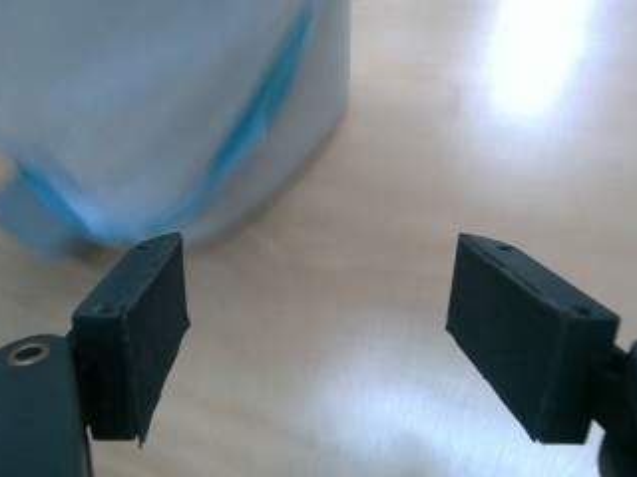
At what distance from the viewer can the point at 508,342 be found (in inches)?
3.09

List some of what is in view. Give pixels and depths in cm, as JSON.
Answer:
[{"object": "bin", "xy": [188, 120], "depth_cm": 14.8}]

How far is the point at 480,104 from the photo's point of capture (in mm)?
258

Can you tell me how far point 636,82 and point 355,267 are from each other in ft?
0.650

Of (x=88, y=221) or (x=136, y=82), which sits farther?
(x=88, y=221)

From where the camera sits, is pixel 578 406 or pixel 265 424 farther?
pixel 265 424

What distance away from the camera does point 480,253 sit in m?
0.086

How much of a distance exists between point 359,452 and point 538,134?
0.186m

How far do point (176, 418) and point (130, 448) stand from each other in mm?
19

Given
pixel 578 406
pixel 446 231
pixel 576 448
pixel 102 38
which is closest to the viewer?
pixel 578 406

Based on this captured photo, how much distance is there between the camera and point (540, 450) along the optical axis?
14.6 cm

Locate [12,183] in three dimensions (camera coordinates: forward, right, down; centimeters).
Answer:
(20.6, -15.5, -2.8)

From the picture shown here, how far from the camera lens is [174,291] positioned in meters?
0.083

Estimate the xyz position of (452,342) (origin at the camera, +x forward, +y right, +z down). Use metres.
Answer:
(0.171, 0.051, 0.040)

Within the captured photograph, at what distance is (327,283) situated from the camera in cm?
19.2

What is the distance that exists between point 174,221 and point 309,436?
10.1 cm

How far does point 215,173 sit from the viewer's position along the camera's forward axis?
17.5cm

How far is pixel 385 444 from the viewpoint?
14.9 centimetres
